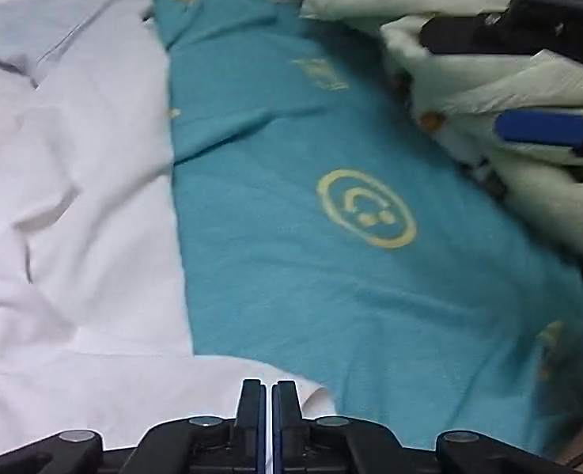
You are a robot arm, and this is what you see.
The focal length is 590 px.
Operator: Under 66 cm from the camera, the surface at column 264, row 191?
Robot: yes
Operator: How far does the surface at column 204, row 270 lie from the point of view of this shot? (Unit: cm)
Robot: About 32.5 cm.
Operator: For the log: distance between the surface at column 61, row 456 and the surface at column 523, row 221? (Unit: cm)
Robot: Roughly 44.5 cm in a straight line.
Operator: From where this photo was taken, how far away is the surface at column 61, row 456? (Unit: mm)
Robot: Close to 84 mm.
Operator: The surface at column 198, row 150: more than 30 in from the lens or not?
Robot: no
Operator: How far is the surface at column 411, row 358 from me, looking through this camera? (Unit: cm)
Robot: 31.7 cm, roughly.
